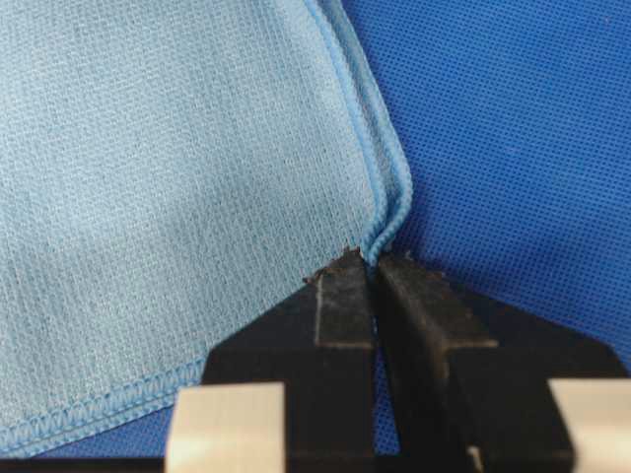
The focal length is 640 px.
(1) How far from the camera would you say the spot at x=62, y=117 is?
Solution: The camera is 14.1 cm from the spot at x=62, y=117.
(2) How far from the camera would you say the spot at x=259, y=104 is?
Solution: The camera is 14.2 cm from the spot at x=259, y=104.
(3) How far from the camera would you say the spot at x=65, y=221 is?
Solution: The camera is 13.7 cm from the spot at x=65, y=221.
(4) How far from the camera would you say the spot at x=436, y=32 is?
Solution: The camera is 14.7 cm from the spot at x=436, y=32.
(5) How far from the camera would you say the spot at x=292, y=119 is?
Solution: The camera is 14.2 cm from the spot at x=292, y=119.
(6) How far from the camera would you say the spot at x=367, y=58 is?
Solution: The camera is 14.7 cm from the spot at x=367, y=58.
